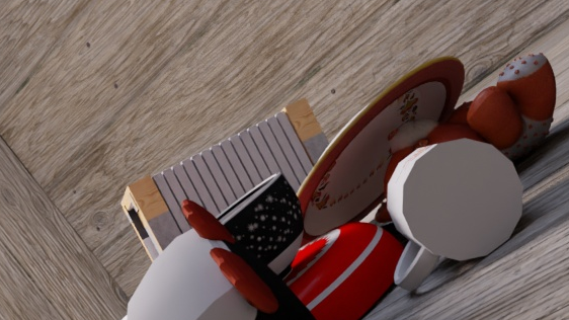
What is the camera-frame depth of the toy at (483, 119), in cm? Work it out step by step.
Edge pixels: (385, 186), (555, 85)
Physical size across the view ≈ 17.4 cm
Apparent size = √((555 - 385)² + (186 - 85)²) = 198 px
Focal length ≈ 930 px
Depth = focal length × physical size / apparent size = 930 × 17.4 / 198 = 81.7 cm
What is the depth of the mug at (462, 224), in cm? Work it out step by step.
Edge pixels: (418, 148), (417, 288)
Physical size across the view ≈ 9.3 cm
Apparent size = √((418 - 417)² + (288 - 148)²) = 140 px
Depth = focal length × physical size / apparent size = 930 × 9.3 / 140 = 61.8 cm
